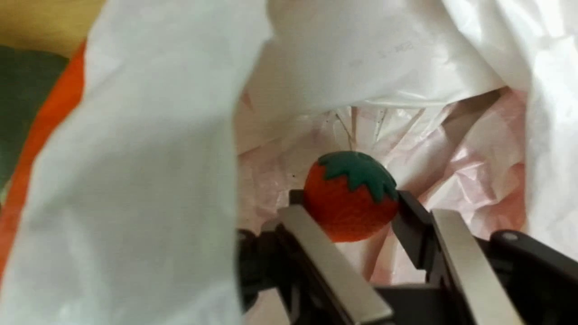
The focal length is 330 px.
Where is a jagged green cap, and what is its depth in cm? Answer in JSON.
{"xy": [359, 169], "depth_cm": 15.0}
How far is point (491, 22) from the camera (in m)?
0.149
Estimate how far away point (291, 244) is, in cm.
11.3
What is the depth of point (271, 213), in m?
0.228
